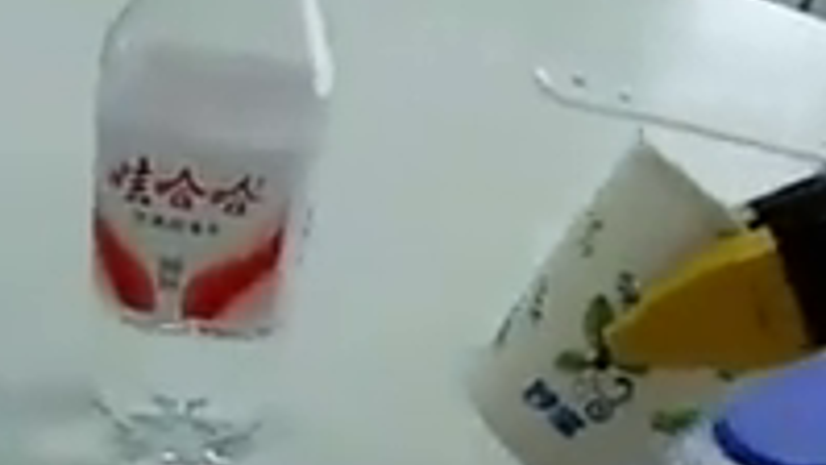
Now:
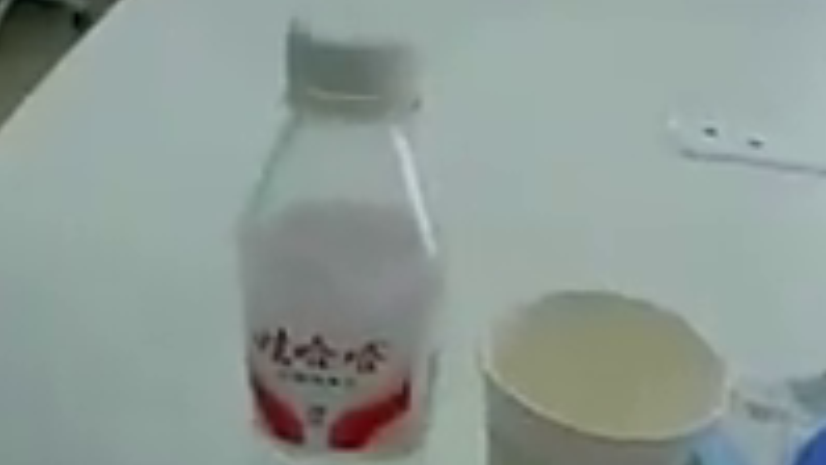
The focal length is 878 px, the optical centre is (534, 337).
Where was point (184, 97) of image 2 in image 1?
[45, 13]
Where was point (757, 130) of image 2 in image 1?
[621, 87]
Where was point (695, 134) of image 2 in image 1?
[563, 84]
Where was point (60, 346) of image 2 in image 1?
out of view
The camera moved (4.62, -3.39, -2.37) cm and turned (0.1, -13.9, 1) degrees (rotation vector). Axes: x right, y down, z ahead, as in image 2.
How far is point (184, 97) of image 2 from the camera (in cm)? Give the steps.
Match in image 1: (45, 13)
Lens distortion: too large to triangulate
Estimated depth ~ 53.2 cm
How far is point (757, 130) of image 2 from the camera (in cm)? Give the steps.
Match in image 1: (621, 87)
Lens distortion: too large to triangulate
Estimated depth ~ 61.3 cm
